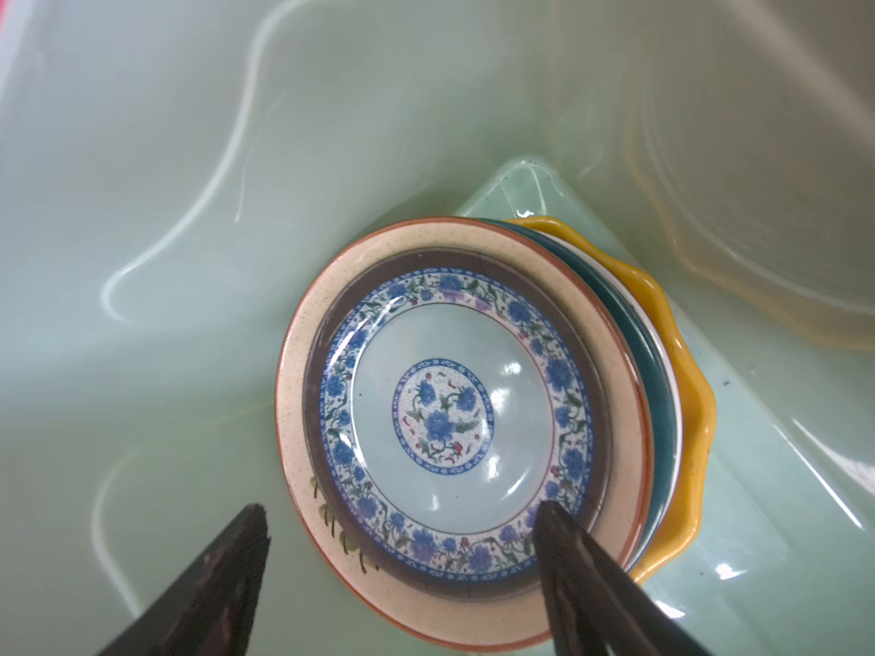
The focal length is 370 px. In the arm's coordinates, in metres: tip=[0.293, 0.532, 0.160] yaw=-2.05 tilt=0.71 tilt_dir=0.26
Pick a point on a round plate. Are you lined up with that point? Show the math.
Round plate: at (457, 415)
Where the gripper would land if lowered vertically: (493, 432)
Offset right in the image ≈ -0.018 m
Offset up in the image ≈ 0.006 m
Image right, in the arm's axes = (cos(yaw), sin(yaw)) = (cos(-2.05), sin(-2.05)) = (-0.461, -0.887)
Image up, in the arm's axes = (-sin(yaw), cos(yaw)) = (0.887, -0.461)
Move = offset right × image right + offset up × image up = -0.018 × (-0.461, -0.887) + 0.006 × (0.887, -0.461) = (0.014, 0.013) m
Goal = tip + move = (0.293, 0.532) + (0.014, 0.013) = (0.307, 0.545) m
Length of the move = √(0.014² + 0.013²) = 0.019 m
Lined up (within 0.02 m)? 0.019 < 0.02, so yes
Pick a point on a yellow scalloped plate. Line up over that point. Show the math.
Yellow scalloped plate: at (680, 527)
Where the gripper would land if lowered vertically: (493, 432)
Offset right in the image ≈ 0.073 m
Offset up in the image ≈ -0.033 m
Image right, in the arm's axes = (cos(yaw), sin(yaw)) = (cos(-2.05), sin(-2.05)) = (-0.461, -0.887)
Image up, in the arm's axes = (-sin(yaw), cos(yaw)) = (0.887, -0.461)
Move = offset right × image right + offset up × image up = 0.073 × (-0.461, -0.887) + (-0.033) × (0.887, -0.461) = (-0.063, -0.050) m
Goal = tip + move = (0.293, 0.532) + (-0.063, -0.050) = (0.230, 0.482) m
Length of the move = √((-0.063)² + (-0.050)²) = 0.080 m
Already lined up (within 0.02 m)? 0.080 ≥ 0.02, so no
